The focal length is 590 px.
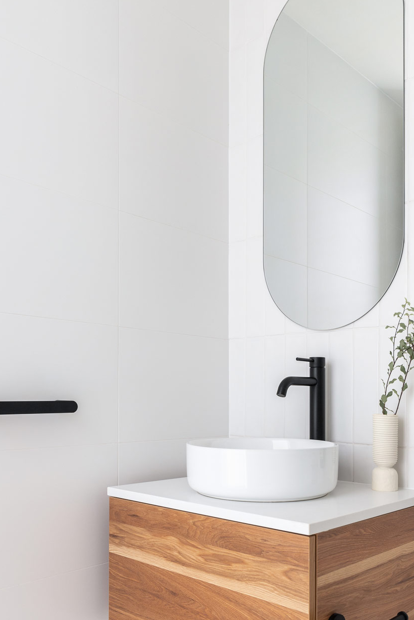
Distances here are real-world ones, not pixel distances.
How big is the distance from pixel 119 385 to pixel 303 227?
0.68 metres

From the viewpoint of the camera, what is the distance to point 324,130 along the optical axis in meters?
1.65

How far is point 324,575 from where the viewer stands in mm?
987

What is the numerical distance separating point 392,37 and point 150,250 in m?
0.82

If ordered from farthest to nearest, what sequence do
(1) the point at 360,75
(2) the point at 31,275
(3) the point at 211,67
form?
(3) the point at 211,67 → (1) the point at 360,75 → (2) the point at 31,275

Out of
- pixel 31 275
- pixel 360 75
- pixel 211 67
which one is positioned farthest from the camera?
pixel 211 67

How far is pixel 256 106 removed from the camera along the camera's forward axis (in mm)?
1833

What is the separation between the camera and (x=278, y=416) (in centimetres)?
167

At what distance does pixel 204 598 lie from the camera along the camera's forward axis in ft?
3.71

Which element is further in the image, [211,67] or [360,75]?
[211,67]

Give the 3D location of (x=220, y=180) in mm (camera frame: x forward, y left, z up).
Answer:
(1863, -43, 405)

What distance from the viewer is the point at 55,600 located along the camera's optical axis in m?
1.32

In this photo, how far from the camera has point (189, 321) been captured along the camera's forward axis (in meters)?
1.71

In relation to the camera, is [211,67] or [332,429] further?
[211,67]

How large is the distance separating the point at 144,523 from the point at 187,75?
1276 mm

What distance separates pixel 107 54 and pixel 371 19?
69 centimetres

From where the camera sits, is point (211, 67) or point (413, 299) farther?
point (211, 67)

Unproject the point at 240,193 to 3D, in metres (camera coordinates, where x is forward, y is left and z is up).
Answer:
(1.86, -0.11, 0.37)

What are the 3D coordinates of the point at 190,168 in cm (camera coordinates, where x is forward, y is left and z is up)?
(176, 5, 42)

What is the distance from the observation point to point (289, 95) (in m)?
1.76

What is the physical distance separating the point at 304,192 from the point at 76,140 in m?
0.64

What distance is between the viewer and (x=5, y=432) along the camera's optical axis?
4.11 ft

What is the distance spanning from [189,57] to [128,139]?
0.40m
